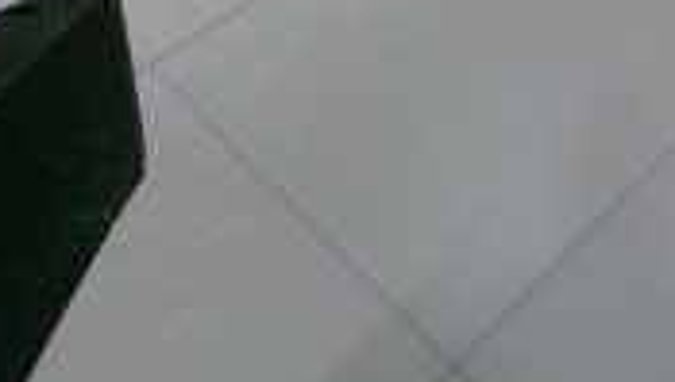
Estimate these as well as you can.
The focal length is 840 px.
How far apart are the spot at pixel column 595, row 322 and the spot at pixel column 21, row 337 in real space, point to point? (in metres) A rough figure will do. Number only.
0.10
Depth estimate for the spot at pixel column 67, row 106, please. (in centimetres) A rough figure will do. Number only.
8
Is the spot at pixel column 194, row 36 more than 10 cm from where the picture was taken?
yes
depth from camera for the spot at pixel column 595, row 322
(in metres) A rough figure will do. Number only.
0.14
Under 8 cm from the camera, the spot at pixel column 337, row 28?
no
